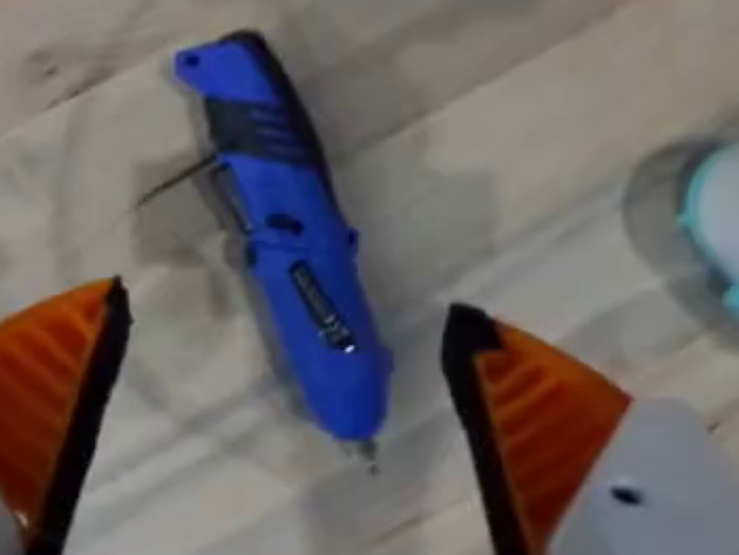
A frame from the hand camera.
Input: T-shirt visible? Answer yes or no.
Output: no
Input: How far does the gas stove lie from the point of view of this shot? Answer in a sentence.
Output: I'd need a view that shows the gas stove, and this one doesn't.
Input: From where this photo was taken, how far away is the screwdriver? Answer in a sentence.
Output: Looking through the camera, the screwdriver is about 35.8 cm away.
